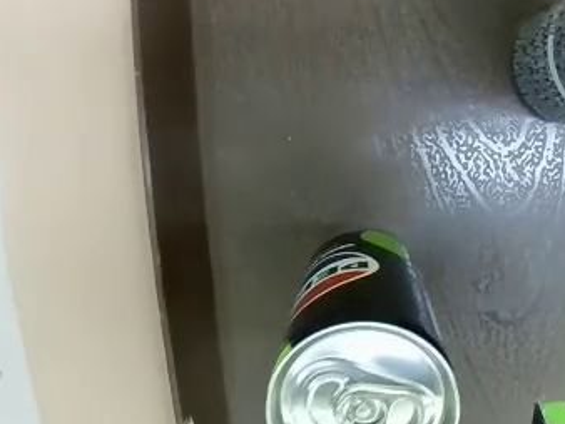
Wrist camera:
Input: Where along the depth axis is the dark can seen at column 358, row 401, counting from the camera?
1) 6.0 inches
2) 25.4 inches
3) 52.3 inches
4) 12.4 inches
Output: 1
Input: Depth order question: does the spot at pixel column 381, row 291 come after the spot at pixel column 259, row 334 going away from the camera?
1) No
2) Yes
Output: 1
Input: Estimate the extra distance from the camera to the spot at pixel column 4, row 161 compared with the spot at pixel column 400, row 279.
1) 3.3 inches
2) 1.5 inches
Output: 1
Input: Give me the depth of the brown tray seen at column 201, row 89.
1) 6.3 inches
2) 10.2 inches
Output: 2
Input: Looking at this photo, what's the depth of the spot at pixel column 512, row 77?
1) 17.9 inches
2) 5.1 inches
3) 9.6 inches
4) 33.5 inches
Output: 3
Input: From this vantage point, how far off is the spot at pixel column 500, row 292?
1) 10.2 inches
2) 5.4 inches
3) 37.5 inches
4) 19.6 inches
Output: 1
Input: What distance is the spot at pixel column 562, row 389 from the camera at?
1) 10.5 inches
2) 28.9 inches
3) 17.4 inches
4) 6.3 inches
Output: 1
